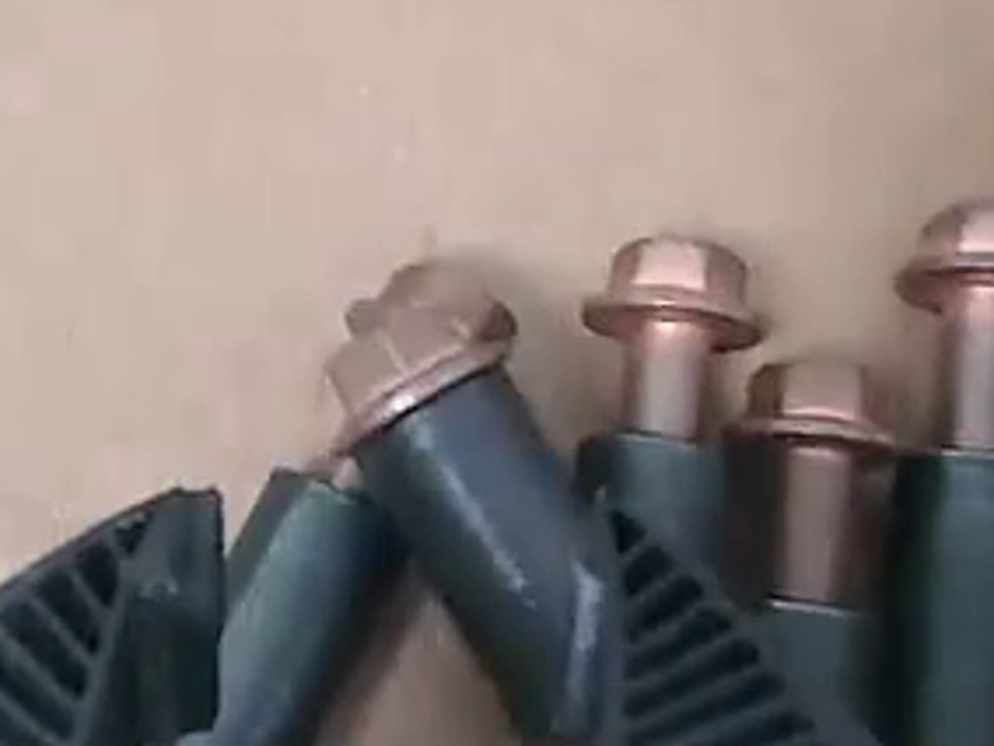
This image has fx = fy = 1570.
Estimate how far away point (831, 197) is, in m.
0.20
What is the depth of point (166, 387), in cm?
18.7
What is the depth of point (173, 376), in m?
0.19
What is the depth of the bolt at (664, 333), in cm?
18.4
